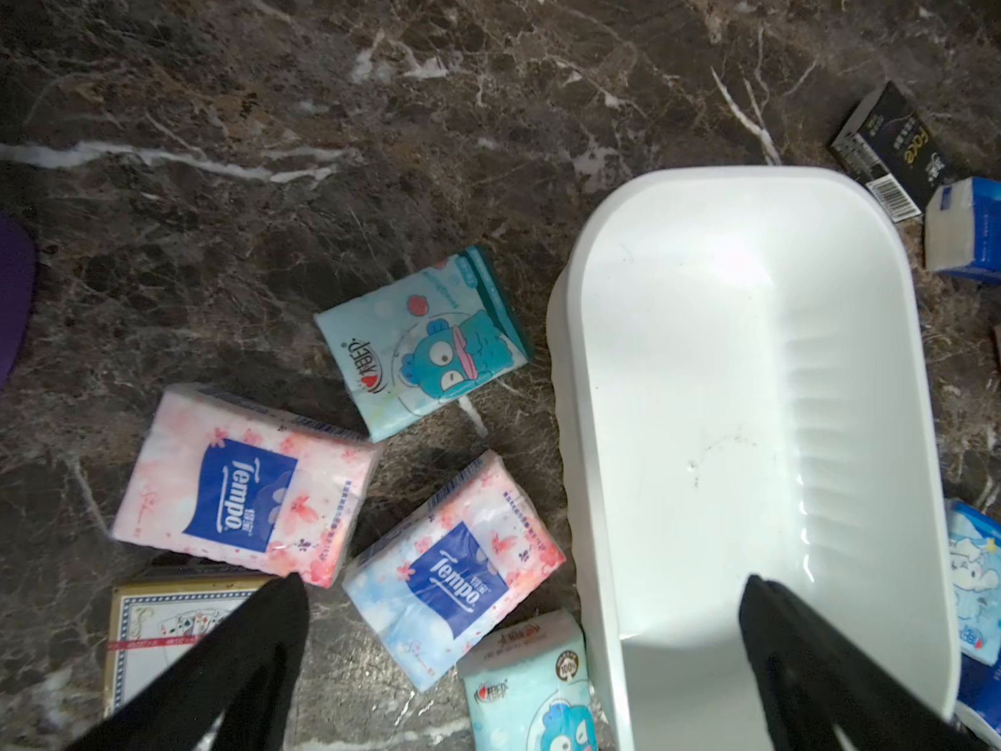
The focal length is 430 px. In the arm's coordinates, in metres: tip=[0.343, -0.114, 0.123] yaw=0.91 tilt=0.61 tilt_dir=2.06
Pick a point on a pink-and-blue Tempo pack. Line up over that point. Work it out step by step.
Pink-and-blue Tempo pack: pixel (456, 568)
Going straight down, the gripper lands at: (478, 509)
Offset right in the picture ≈ -0.009 m
Offset up in the picture ≈ -0.021 m
Picture right, in the arm's axes = (cos(yaw), sin(yaw)) = (cos(0.91), sin(0.91)) = (0.614, 0.790)
Picture up, in the arm's axes = (-sin(yaw), cos(yaw)) = (-0.790, 0.614)
Move = offset right × picture right + offset up × picture up = -0.009 × (0.614, 0.790) + (-0.021) × (-0.790, 0.614) = (0.011, -0.020) m
Target = tip + move = (0.343, -0.114) + (0.011, -0.020) = (0.354, -0.134) m
Distance to move = √(0.011² + (-0.020)²) = 0.023 m
Lined up before moving (within 0.02 m)? 0.023 ≥ 0.02, so no
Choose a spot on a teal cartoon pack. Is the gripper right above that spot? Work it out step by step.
Teal cartoon pack: pixel (422, 341)
Going straight down, the gripper lands at: (478, 509)
Offset right in the picture ≈ -0.023 m
Offset up in the picture ≈ 0.063 m
Picture right, in the arm's axes = (cos(yaw), sin(yaw)) = (cos(0.91), sin(0.91)) = (0.614, 0.790)
Picture up, in the arm's axes = (-sin(yaw), cos(yaw)) = (-0.790, 0.614)
Move = offset right × picture right + offset up × picture up = -0.023 × (0.614, 0.790) + 0.063 × (-0.790, 0.614) = (-0.064, 0.021) m
Target = tip + move = (0.343, -0.114) + (-0.064, 0.021) = (0.279, -0.093) m
Distance to move = √((-0.064)² + 0.021²) = 0.067 m
Lined up (within 0.02 m)? 0.067 ≥ 0.02, so no
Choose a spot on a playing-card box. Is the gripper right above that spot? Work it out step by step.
Playing-card box: pixel (152, 622)
Going straight down, the gripper lands at: (478, 509)
Offset right in the picture ≈ -0.114 m
Offset up in the picture ≈ -0.033 m
Picture right, in the arm's axes = (cos(yaw), sin(yaw)) = (cos(0.91), sin(0.91)) = (0.614, 0.790)
Picture up, in the arm's axes = (-sin(yaw), cos(yaw)) = (-0.790, 0.614)
Move = offset right × picture right + offset up × picture up = -0.114 × (0.614, 0.790) + (-0.033) × (-0.790, 0.614) = (-0.044, -0.110) m
Target = tip + move = (0.343, -0.114) + (-0.044, -0.110) = (0.299, -0.224) m
Distance to move = √((-0.044)² + (-0.110)²) = 0.118 m
Lined up (within 0.02 m)? 0.118 ≥ 0.02, so no
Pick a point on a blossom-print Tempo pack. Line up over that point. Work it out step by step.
Blossom-print Tempo pack: pixel (244, 482)
Going straight down, the gripper lands at: (478, 509)
Offset right in the picture ≈ -0.083 m
Offset up in the picture ≈ 0.014 m
Picture right, in the arm's axes = (cos(yaw), sin(yaw)) = (cos(0.91), sin(0.91)) = (0.614, 0.790)
Picture up, in the arm's axes = (-sin(yaw), cos(yaw)) = (-0.790, 0.614)
Move = offset right × picture right + offset up × picture up = -0.083 × (0.614, 0.790) + 0.014 × (-0.790, 0.614) = (-0.062, -0.057) m
Target = tip + move = (0.343, -0.114) + (-0.062, -0.057) = (0.281, -0.171) m
Distance to move = √((-0.062)² + (-0.057)²) = 0.084 m
Lined up before moving (within 0.02 m)? 0.084 ≥ 0.02, so no
